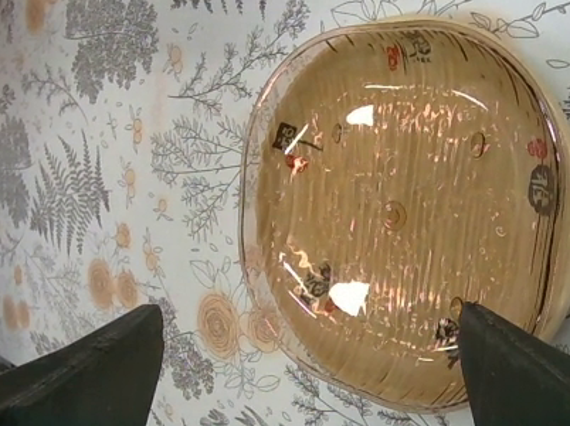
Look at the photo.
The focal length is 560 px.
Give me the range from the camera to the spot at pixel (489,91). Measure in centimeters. That's 19.3 cm.
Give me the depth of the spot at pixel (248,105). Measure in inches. About 11.7 in.
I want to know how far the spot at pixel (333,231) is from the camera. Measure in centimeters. The camera is 25.4 cm from the spot at pixel (333,231).
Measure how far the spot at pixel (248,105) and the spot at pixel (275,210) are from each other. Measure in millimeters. ~67 mm
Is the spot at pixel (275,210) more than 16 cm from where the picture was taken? Yes.
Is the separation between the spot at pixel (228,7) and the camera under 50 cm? Yes.
